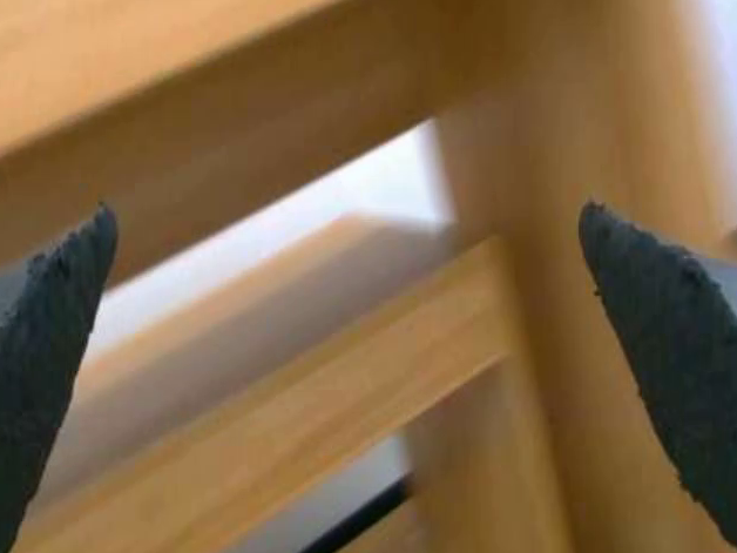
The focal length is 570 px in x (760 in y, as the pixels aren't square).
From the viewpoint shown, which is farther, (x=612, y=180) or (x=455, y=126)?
(x=455, y=126)

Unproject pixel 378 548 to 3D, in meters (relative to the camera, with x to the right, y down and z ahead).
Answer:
(0.012, 0.329, 0.947)

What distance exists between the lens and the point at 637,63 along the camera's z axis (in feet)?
1.395

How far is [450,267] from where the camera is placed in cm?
56.6

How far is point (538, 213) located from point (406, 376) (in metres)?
0.172

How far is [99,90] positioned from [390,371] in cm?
34.1

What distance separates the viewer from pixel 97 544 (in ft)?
1.446

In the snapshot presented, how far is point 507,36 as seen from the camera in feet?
1.688

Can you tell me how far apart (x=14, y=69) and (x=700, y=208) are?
461mm

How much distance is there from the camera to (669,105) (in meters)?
0.431

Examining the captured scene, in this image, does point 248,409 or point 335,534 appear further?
point 335,534

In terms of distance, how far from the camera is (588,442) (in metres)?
0.616

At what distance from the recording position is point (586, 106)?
467 mm

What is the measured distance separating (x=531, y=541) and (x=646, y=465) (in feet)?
0.442

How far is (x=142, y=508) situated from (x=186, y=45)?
0.987 feet

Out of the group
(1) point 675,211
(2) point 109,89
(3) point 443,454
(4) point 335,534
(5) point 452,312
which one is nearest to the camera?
(2) point 109,89

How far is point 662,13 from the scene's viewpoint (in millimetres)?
416

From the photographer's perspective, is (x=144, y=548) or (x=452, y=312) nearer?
(x=144, y=548)

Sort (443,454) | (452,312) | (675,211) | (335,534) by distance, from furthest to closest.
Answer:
(335,534)
(443,454)
(452,312)
(675,211)

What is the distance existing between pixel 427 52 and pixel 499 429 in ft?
1.004

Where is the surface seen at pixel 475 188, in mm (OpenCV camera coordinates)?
(114, -73, 631)

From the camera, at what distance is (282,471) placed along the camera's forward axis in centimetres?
50.3

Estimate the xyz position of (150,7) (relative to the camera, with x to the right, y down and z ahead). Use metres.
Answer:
(-0.113, -0.105, 0.278)
